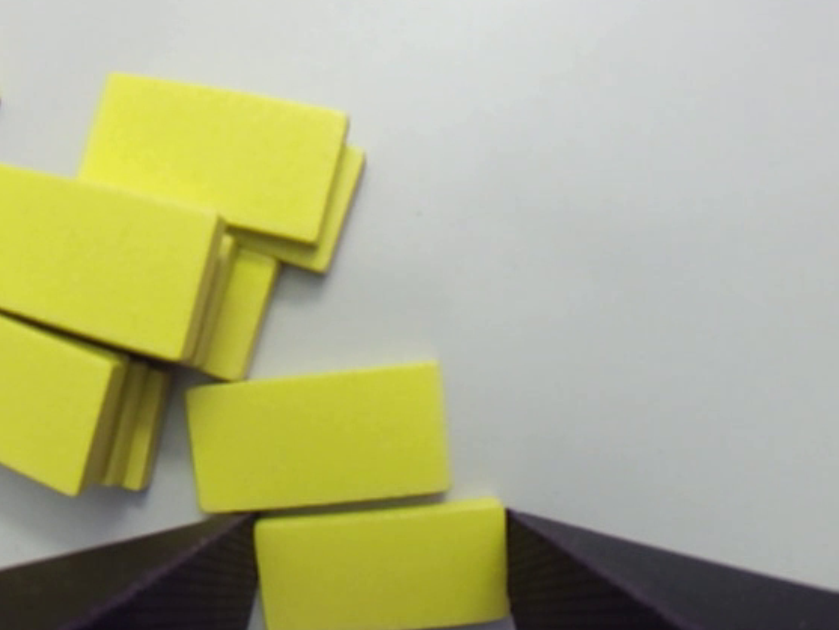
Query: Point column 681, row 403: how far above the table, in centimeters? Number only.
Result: 0.0
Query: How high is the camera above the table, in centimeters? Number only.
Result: 11.4
